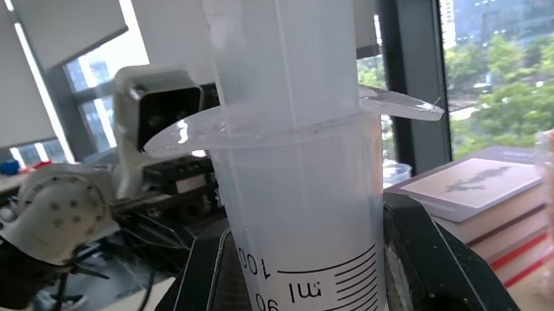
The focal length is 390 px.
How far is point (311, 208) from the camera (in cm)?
7.2
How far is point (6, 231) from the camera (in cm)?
26.5
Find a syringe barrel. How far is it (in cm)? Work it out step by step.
Location: (280, 20)
Opposite edges: (212, 50), (354, 40)
Apparent size = sqrt((354 - 212)^2 + (50 - 40)^2) = 142 px
True size: about 2.5 cm
Distance = focal length * true size / apparent size = 390 * 2.5 / 142 = 6.9 cm
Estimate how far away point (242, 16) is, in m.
0.065
